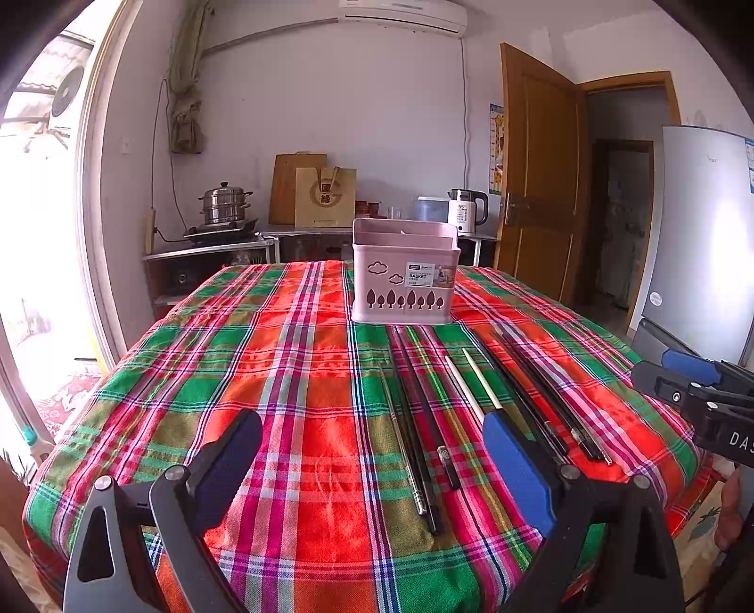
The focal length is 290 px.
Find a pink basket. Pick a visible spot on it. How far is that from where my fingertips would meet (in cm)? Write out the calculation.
Where the fingertips would meet: pixel (373, 405), depth ≈ 13.1 cm
Pink basket: pixel (404, 262), depth ≈ 37.8 cm
Forward = object depth - fingertip depth = 37.8 - 13.1 = 24.7 cm
Right of the fingertips ≈ 4.1 cm
Down from the fingertips ≈ -12.5 cm
Distance = √(forward² + right² + down²) = √(24.7² + 4.1² + (-12.5)²) = 28.0 cm
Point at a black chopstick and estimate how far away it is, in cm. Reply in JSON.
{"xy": [443, 454], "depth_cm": 19.7}
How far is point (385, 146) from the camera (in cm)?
151.9
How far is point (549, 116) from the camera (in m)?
1.13
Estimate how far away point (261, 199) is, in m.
1.54
